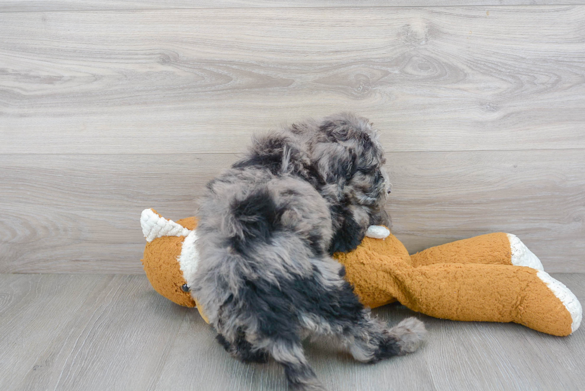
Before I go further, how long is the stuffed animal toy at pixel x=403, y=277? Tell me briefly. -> About 0.580 meters, I think.
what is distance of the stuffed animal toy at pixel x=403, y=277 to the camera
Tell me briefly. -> 0.760 meters from the camera.
